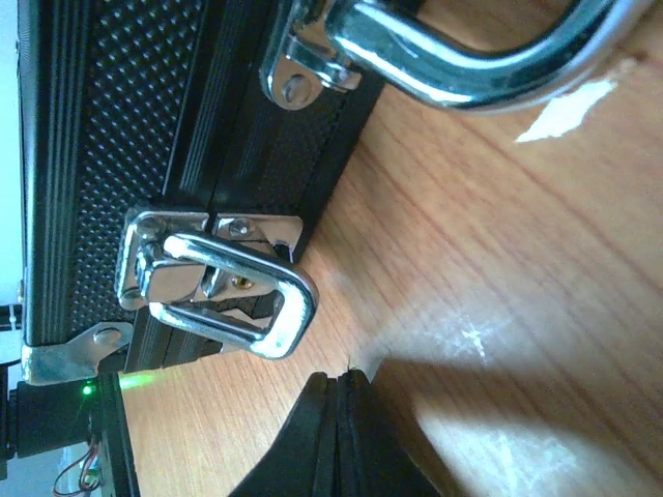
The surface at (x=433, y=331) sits 7.9 cm from the camera.
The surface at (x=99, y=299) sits 8.9 cm from the camera.
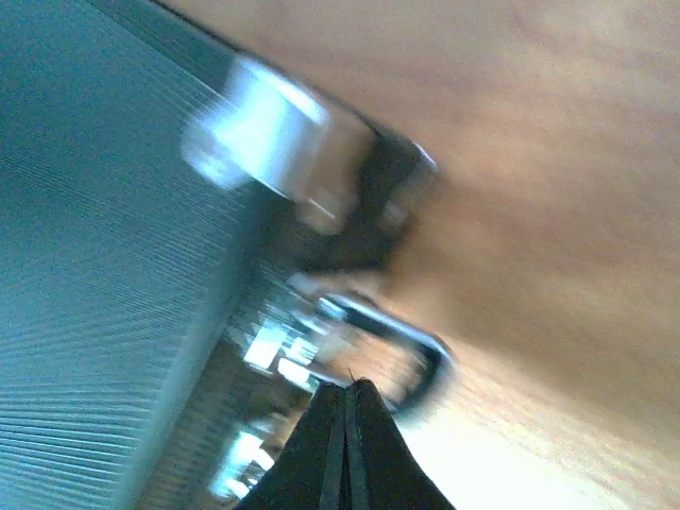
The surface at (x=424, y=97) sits 12.3 cm from the camera.
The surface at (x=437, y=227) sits 12.0 cm from the camera.
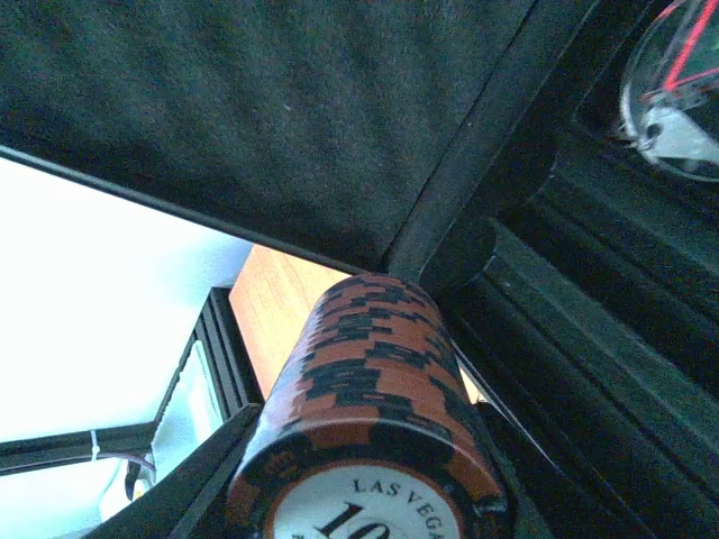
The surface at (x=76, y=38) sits 14.7 cm from the camera.
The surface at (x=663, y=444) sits 14.3 cm from the camera.
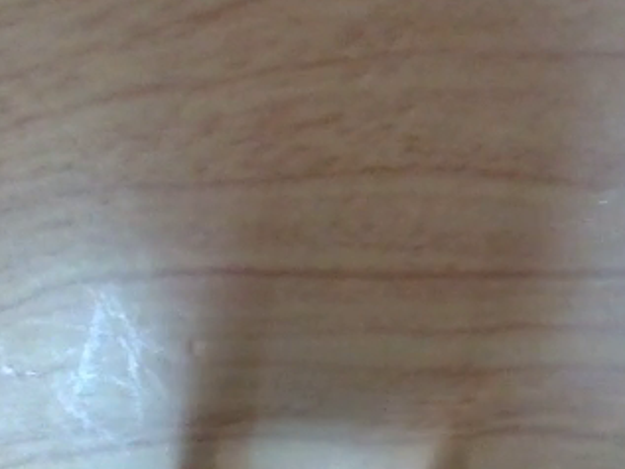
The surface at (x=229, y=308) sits 8.0 cm from the camera.
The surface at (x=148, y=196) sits 7.5 cm from the camera.
